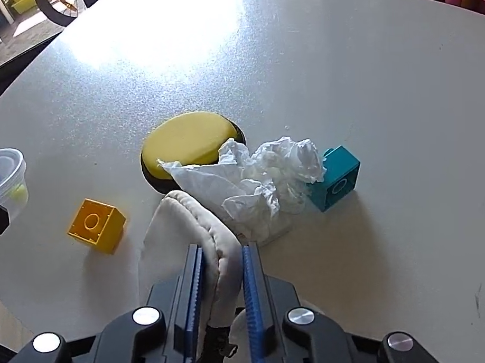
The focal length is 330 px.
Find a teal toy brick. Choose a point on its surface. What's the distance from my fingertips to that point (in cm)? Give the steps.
Where the fingertips would meet: pixel (222, 265), depth ~ 12.9 cm
Teal toy brick: pixel (341, 165), depth ~ 19.4 cm
Forward = object depth - fingertip depth = 19.4 - 12.9 = 6.5 cm
Right of the fingertips ~ 7.5 cm
Down from the fingertips ~ -4.3 cm
Straight-line distance = sqrt(forward**2 + right**2 + down**2) = sqrt(6.5**2 + 7.5**2 + (-4.3)**2) = 10.8 cm
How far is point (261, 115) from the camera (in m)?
0.275
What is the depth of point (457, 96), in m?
0.241
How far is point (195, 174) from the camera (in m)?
0.190
